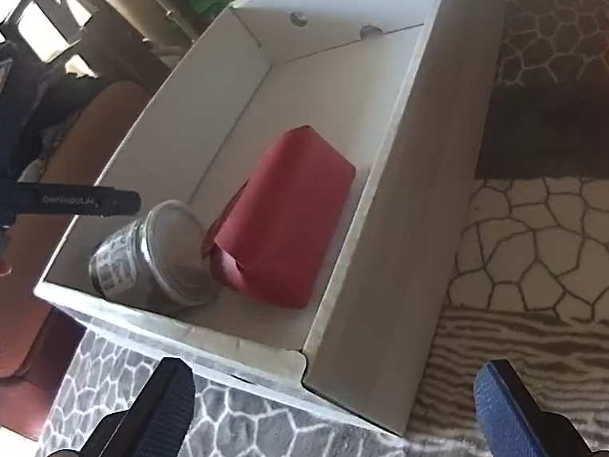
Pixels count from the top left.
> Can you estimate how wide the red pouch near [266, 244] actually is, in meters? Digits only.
0.073
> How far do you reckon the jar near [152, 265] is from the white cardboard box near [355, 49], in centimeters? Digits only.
32.2
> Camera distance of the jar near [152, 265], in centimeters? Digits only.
34.6
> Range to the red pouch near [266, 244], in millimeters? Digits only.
312
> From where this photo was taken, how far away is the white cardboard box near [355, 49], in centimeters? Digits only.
51.4
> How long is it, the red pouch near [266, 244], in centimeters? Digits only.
12.6
